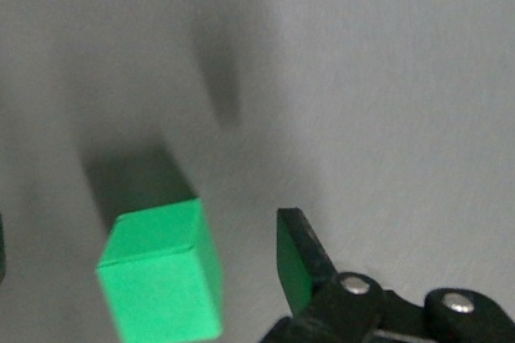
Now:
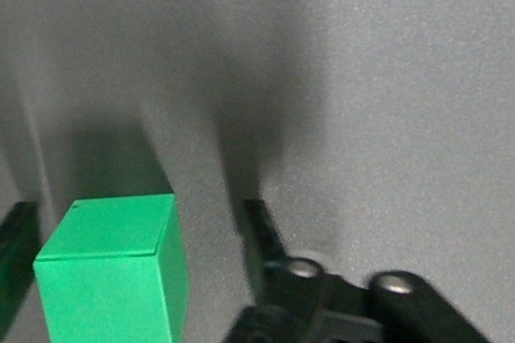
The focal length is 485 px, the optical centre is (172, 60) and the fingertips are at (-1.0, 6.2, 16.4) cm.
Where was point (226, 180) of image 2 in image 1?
[239, 181]
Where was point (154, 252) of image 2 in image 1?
[192, 248]
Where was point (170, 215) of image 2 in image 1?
[200, 216]
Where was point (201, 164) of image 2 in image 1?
[217, 170]
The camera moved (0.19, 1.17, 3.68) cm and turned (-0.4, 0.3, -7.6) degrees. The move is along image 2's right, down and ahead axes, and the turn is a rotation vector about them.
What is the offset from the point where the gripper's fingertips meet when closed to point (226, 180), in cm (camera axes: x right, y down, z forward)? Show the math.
In image 1: (239, 181)
Lens distortion: small
Without the rotation = (239, 181) rotated by (0.4, -0.3, 7.6) degrees = (220, 185)
Disparity in x = 220 - 226 = -6 px, too small to triangulate
Depth ≈ 15.4 cm
Right of the camera = (x - centre x) × depth / focal length = (226 - 172) × 15.4 / 485 = 1.7 cm
Down from the camera = (y - centre y) × depth / focal length = (180 - 60) × 15.4 / 485 = 3.8 cm
From the fingertips = (right, down, depth) - fingertips = (1.7, 3.8, 15.4) - (-1.0, 6.2, 16.4) = (2.7, -2.4, -1.0) cm
Between the fingers? no
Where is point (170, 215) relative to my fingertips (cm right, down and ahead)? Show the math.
In image 1: (200, 216)
Lens distortion: small
Without the rotation = (200, 216) rotated by (0.4, -0.3, 7.6) degrees = (177, 214)
Disparity in x = 177 - 170 = 7 px, too small to triangulate
Depth ≈ 14.4 cm
Right of the camera = (x - centre x) × depth / focal length = (170 - 172) × 14.4 / 485 = -0.1 cm
Down from the camera = (y - centre y) × depth / focal length = (215 - 60) × 14.4 / 485 = 4.6 cm
From the fingertips = (right, down, depth) - fingertips = (-0.1, 4.6, 14.4) - (-1.0, 6.2, 16.4) = (0.9, -1.6, -2.0) cm
Between the fingers? maybe
